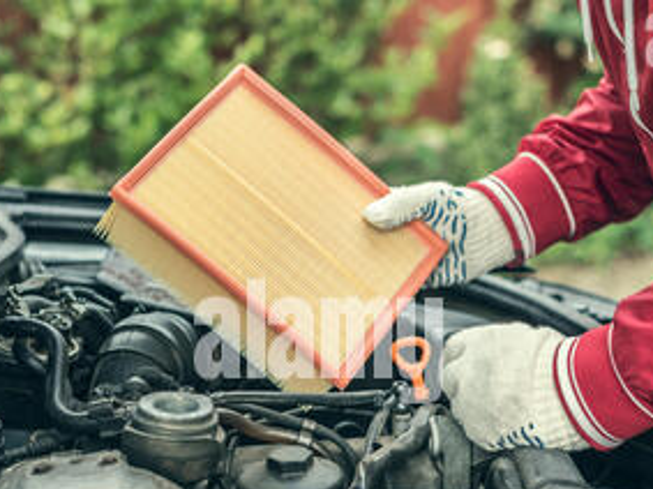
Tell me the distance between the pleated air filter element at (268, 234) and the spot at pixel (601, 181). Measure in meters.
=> The distance is about 0.48 m.
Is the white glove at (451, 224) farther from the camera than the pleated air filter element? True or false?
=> True.
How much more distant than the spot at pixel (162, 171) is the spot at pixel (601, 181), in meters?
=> My estimate is 0.29 m.
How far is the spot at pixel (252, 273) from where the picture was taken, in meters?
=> Roughly 1.32 m.
